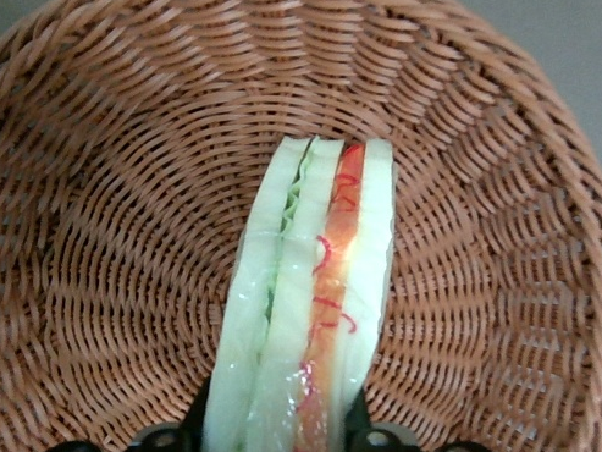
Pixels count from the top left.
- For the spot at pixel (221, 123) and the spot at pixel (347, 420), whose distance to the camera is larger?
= spot at pixel (221, 123)
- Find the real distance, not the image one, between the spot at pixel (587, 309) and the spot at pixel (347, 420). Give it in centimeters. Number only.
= 11.6
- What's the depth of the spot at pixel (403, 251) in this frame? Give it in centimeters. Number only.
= 21.8
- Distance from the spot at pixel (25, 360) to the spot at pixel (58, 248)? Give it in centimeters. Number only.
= 5.5
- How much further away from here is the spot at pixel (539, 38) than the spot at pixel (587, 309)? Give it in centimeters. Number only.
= 4.6
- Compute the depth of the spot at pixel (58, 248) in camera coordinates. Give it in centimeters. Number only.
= 22.5
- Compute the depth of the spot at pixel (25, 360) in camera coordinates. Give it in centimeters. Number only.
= 22.3
